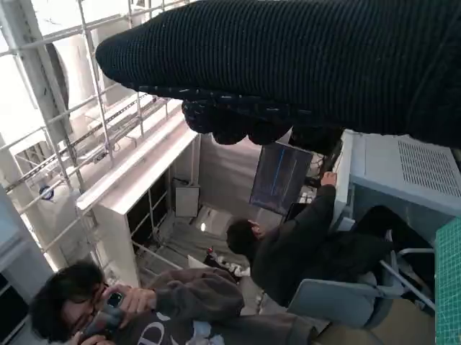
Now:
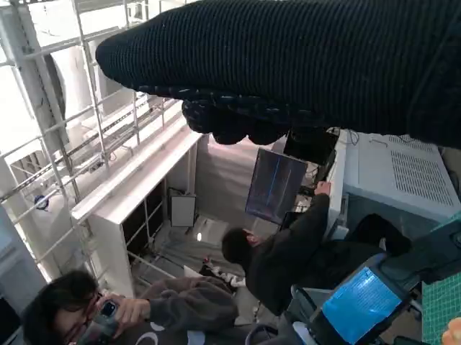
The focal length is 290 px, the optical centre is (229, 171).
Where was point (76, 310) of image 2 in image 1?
[83, 302]
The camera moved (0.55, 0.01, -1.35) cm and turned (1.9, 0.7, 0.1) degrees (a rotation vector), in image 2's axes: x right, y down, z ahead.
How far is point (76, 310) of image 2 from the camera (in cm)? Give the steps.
Match in image 1: (83, 302)
Lens distortion: small
With the camera's turn undone = (83, 302) rotated by (-1.9, -0.7, -0.1) degrees = (76, 315)
Shift in y = 315 − 310 = 5 px, too small to triangulate
Estimated depth ≈ 74.2 cm
